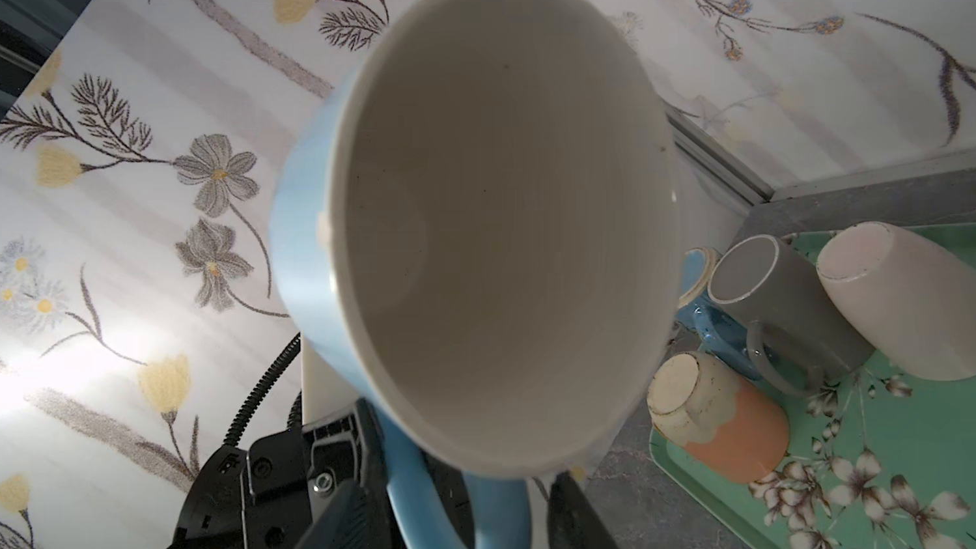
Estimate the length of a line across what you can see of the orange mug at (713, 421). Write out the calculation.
Actual size ~ 8.3 cm
Edge pixels: (691, 454), (744, 379)
Size in the image = sqrt((744 - 691)**2 + (454 - 379)**2) = 92 px
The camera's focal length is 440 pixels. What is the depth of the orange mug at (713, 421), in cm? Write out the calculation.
Distance from the camera = focal length * actual size / size in the image = 440 * 8.3 / 92 = 39.7 cm
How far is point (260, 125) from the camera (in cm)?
64.2
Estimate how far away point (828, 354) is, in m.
0.391
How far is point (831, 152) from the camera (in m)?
0.554
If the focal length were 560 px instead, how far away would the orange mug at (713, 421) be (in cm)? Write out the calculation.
Distance from the camera = focal length * actual size / size in the image = 560 * 8.3 / 92 = 50.5 cm
